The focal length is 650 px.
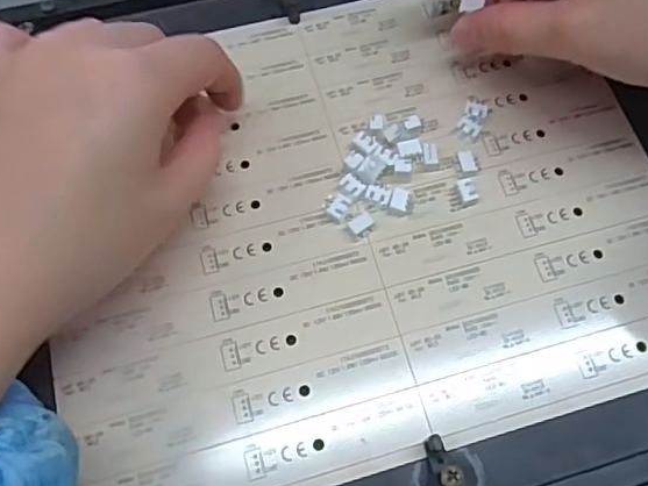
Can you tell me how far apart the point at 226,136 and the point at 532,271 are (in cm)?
14.3

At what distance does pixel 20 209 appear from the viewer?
0.592 feet

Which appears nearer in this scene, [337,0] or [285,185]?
[285,185]

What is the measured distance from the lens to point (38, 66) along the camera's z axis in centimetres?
20.3

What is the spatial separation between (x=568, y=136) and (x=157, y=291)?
7.45 inches

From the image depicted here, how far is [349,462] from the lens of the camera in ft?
0.784

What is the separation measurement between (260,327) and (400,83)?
130mm

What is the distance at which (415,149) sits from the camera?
0.278 metres

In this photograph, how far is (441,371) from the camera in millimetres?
250

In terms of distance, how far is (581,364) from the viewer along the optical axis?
9.86 inches

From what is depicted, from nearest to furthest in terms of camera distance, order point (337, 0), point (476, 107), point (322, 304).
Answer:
1. point (322, 304)
2. point (476, 107)
3. point (337, 0)

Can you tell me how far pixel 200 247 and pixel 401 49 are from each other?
0.134 metres

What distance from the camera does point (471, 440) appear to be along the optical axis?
0.240 metres

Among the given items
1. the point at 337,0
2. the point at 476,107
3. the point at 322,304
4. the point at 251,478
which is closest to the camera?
the point at 251,478

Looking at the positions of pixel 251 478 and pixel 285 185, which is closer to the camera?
pixel 251 478

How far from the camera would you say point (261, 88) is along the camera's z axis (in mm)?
299

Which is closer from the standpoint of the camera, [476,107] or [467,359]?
[467,359]

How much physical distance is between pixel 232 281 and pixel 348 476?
8.7 centimetres

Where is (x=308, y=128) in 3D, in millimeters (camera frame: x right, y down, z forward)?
(-7, -51, 291)

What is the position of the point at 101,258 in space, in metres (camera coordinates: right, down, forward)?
(-0.068, 0.005, 0.202)

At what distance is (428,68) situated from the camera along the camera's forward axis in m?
0.302

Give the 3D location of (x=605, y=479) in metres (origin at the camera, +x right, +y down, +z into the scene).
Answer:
(0.099, 0.083, 0.227)

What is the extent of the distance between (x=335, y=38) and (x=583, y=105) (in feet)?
0.390
